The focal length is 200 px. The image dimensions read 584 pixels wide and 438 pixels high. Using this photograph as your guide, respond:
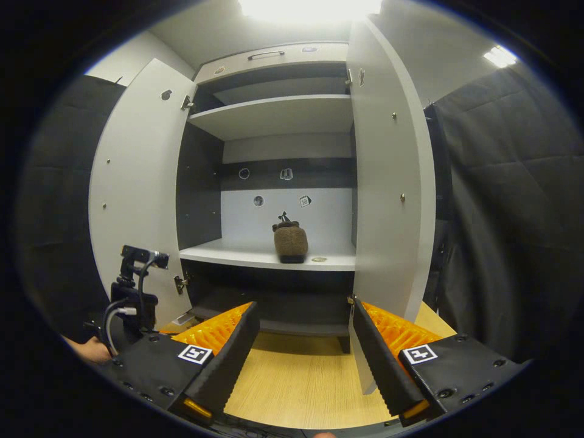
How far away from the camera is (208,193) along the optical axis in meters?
0.679

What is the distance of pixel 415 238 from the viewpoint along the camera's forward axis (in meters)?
0.143

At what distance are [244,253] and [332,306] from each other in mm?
312

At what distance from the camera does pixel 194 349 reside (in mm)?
65

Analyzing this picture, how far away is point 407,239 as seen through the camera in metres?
0.160

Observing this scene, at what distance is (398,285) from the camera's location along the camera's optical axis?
16.7cm

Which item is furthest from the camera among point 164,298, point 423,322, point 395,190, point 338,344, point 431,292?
point 431,292

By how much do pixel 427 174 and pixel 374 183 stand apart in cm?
14.4

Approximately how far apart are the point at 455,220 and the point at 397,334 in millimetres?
1069

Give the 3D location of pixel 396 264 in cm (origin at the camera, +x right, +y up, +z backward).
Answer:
(11.1, -5.5, -18.2)

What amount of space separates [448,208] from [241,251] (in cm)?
108.2

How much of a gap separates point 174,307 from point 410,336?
0.557 meters

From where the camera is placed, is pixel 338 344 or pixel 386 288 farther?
pixel 338 344

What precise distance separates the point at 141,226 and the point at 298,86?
2.317 ft

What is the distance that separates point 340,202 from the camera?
70.2cm

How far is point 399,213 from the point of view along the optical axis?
0.182 metres

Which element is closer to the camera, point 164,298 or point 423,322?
point 164,298

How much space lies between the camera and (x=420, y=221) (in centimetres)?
13.5

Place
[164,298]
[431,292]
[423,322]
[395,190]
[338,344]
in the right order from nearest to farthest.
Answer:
1. [395,190]
2. [164,298]
3. [338,344]
4. [423,322]
5. [431,292]

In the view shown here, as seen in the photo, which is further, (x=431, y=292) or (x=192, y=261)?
(x=431, y=292)

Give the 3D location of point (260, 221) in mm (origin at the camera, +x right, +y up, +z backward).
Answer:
(-126, -12, -756)

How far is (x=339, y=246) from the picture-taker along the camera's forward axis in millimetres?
618

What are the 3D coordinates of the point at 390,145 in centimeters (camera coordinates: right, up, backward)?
(11.6, 10.2, -19.6)
